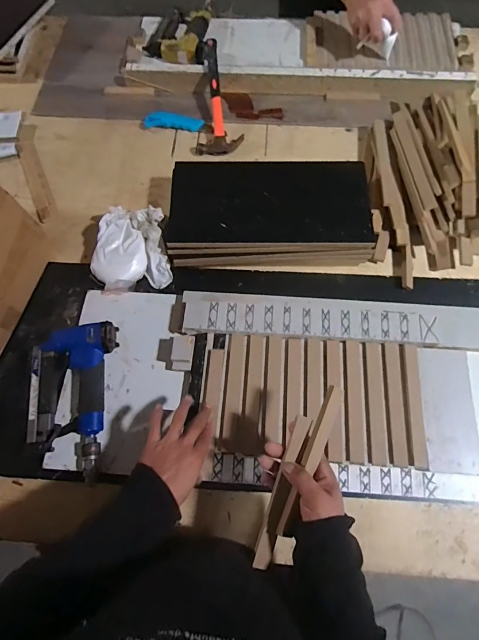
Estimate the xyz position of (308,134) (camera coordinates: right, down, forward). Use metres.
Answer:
(0.154, -0.413, 0.788)

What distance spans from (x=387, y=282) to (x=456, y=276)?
0.431 ft

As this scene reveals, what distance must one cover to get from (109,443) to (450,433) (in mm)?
517

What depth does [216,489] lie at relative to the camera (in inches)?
20.70

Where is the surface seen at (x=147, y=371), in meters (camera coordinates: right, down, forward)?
(-0.150, 0.084, 0.585)

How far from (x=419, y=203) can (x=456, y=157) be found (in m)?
0.112

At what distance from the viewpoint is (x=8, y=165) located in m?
0.788

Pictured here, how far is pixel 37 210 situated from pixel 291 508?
0.712 metres

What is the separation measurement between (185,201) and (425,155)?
47.4 centimetres

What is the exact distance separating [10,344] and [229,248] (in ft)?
1.373

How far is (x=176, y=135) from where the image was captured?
79.9 centimetres

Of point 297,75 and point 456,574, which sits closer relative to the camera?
point 456,574

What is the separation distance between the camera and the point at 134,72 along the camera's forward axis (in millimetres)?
813

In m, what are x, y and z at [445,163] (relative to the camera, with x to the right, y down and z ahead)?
(0.391, -0.298, 0.664)

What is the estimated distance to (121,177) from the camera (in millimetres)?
759

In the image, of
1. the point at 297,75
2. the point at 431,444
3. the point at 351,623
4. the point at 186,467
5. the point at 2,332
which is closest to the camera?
the point at 351,623

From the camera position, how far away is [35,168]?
777 mm

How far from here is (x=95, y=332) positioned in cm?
57.0

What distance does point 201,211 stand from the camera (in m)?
0.644

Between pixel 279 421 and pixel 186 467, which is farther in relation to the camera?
pixel 279 421

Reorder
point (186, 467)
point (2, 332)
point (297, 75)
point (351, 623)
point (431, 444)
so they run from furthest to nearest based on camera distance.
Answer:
point (297, 75) > point (2, 332) > point (431, 444) > point (186, 467) > point (351, 623)

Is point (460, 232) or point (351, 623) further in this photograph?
point (460, 232)

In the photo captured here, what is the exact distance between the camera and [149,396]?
0.572 m
